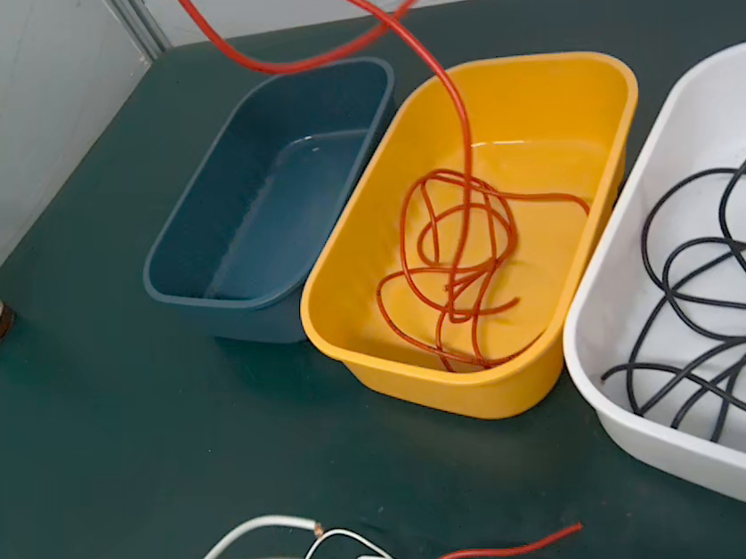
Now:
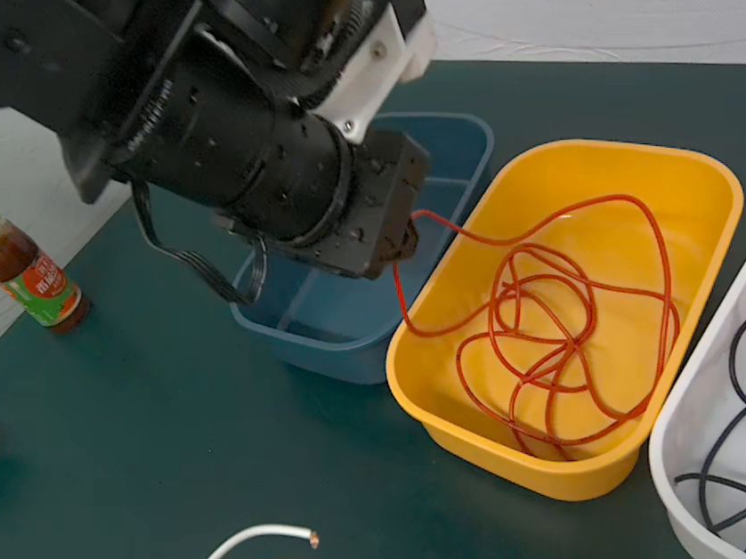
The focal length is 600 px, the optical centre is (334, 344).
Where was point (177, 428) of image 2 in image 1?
[110, 420]
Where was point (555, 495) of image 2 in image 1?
[487, 414]
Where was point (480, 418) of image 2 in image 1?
[407, 352]
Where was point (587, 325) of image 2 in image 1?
[508, 245]
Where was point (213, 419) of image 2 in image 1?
[145, 405]
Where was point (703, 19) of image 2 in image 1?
out of view
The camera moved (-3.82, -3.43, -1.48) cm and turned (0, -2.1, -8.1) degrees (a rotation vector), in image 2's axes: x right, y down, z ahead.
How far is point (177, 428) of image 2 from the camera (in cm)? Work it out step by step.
In image 1: (110, 420)
Lens distortion: small
Without the rotation = (110, 420) rotated by (0, 2.1, 8.1) degrees = (126, 389)
Parallax in x = 126 - 177 = -51 px
Pixels from centre = 126 - 334 = -208 px
Depth = (focal length * move right - pixels from centre * move ahead) / parallax = (600 * (-3.82) - (-208) * (-1.48)) / (-51) = (-2292 - 307.84) / (-51) = -2599.84 / (-51) = 51.0 cm
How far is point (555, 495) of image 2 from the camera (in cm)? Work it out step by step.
In image 1: (487, 414)
Lens distortion: small, but non-square pixels can throw off triangulation
Depth by eye ~ 36.5 cm
